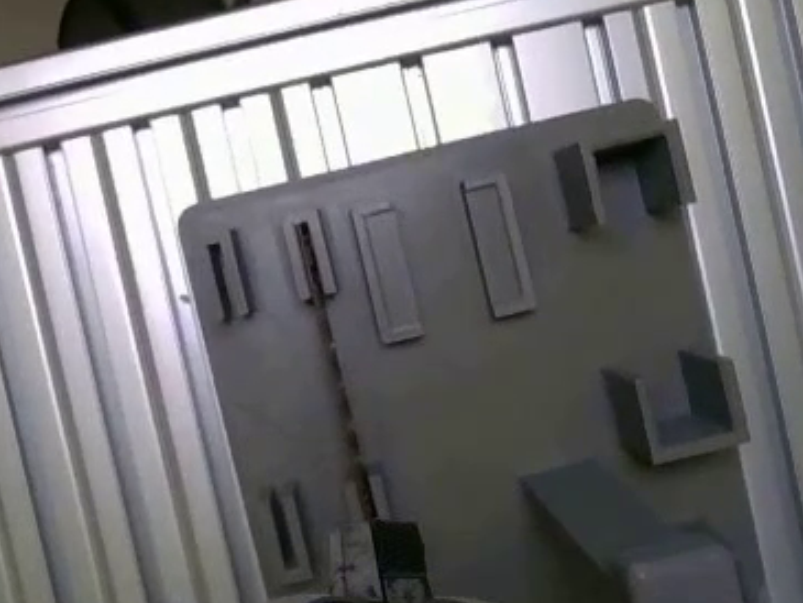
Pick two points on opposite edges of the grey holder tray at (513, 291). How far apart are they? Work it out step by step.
Physical size: about 19.9 cm
Opposite edges: (240, 476), (729, 364)
Size in pixels = sqrt((729 - 240)^2 + (476 - 364)^2) = 502 px
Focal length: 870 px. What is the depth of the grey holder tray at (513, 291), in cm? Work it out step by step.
Distance = focal length * physical size / size in pixels = 870 * 19.9 / 502 = 34.5 cm
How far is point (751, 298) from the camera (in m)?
0.37
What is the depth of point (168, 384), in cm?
37.7
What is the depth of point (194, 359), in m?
0.38
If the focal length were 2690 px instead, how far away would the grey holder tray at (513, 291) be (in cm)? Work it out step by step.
Distance = focal length * physical size / size in pixels = 2690 * 19.9 / 502 = 106.6 cm
